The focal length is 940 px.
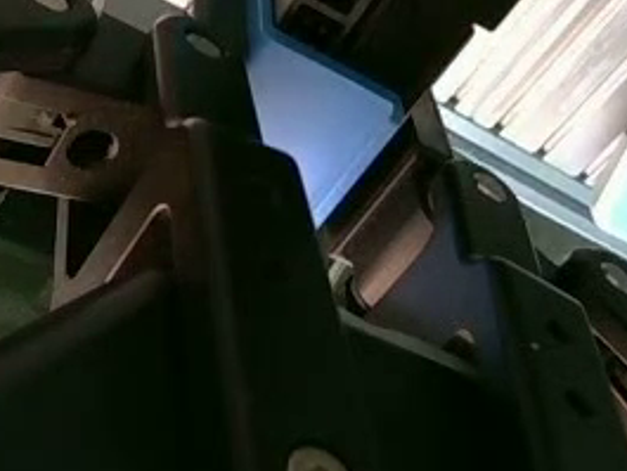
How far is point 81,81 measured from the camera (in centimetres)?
10.4

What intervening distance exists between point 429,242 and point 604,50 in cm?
53.2

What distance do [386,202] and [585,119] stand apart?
54.6 centimetres

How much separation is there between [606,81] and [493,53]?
0.08 m

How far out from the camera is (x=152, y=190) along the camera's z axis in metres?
0.10

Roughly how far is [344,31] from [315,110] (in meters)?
0.01

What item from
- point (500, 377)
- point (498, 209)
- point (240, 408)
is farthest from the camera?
point (498, 209)

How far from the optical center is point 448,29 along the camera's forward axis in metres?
0.13

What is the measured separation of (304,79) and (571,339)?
0.05 m

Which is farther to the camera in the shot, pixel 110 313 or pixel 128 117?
pixel 128 117

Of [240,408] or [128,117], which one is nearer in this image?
[240,408]

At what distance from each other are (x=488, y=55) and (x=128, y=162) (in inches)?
20.76

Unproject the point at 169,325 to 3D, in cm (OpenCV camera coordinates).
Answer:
(-1.3, 0.8, 8.2)

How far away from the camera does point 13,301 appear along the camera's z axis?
1.32 m

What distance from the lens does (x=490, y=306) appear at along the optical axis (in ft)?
0.34

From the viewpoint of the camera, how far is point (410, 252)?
128mm

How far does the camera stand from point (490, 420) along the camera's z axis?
0.10m

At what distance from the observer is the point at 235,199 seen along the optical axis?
89mm

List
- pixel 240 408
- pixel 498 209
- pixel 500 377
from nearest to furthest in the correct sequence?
pixel 240 408, pixel 500 377, pixel 498 209

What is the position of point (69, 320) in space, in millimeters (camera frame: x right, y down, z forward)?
(-20, 7, 77)

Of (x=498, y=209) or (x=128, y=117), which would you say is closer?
(x=128, y=117)

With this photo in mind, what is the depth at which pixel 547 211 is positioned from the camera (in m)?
0.70

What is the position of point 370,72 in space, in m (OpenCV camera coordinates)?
(0.008, -0.024, 0.134)
